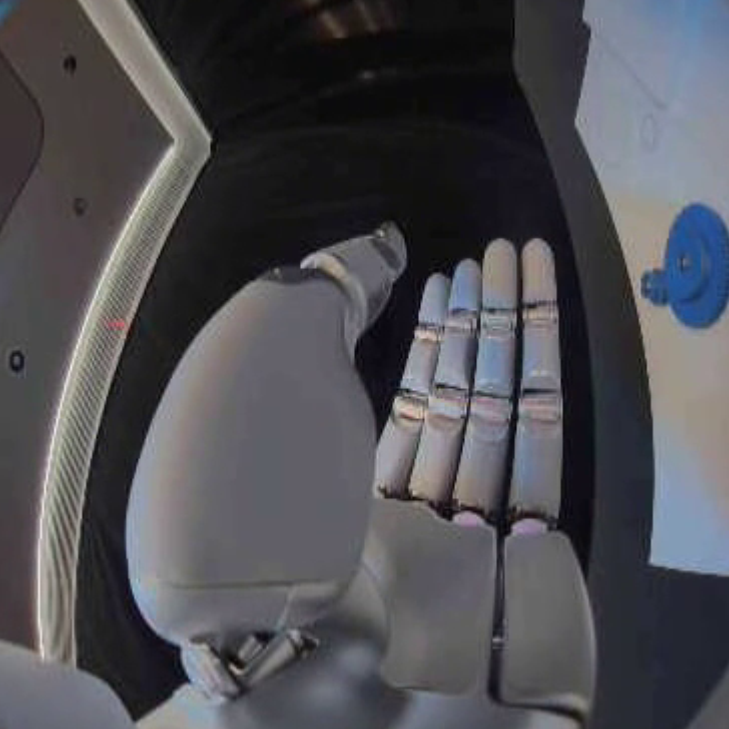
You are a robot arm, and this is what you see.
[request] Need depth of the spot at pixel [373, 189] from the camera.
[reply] 83 centimeters
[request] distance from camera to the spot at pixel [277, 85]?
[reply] 105 centimeters
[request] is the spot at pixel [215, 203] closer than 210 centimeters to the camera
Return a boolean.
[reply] true
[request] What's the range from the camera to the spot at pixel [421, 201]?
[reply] 76 centimeters
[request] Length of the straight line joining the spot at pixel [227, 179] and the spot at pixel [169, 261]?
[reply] 51 centimeters
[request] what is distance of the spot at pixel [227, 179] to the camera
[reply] 118 centimeters
